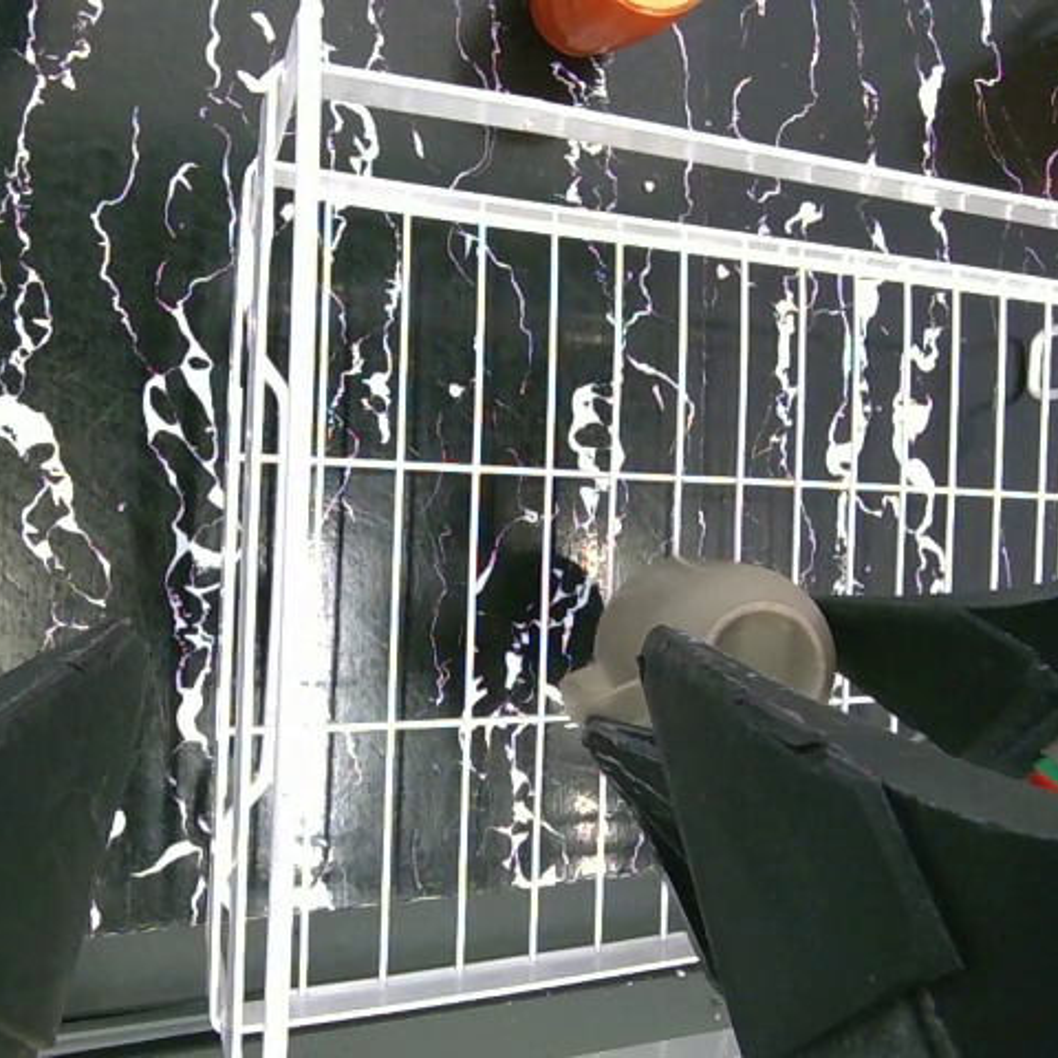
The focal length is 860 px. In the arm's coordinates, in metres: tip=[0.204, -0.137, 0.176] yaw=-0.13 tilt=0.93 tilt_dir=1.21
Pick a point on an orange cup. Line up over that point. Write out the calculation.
Orange cup: at (598, 34)
Spot straight below the gripper: (262, 604)
Offset right in the picture ~ 0.116 m
Offset up in the picture ~ 0.214 m
Picture right, in the arm's axes = (cos(yaw), sin(yaw)) = (cos(-0.13), sin(-0.13)) = (0.992, -0.130)
Picture up, in the arm's axes = (-sin(yaw), cos(yaw)) = (0.130, 0.992)
Move = offset right * picture right + offset up * picture up = 0.116 * (0.992, -0.130) + 0.214 * (0.130, 0.992) = (0.143, 0.197) m
New position = tip + move = (0.204, -0.137) + (0.143, 0.197) = (0.347, 0.060) m
Distance to move = sqrt(0.143**2 + 0.197**2) = 0.243 m
Lined up to begin with (within 0.02 m)? 0.243 >= 0.02, so no
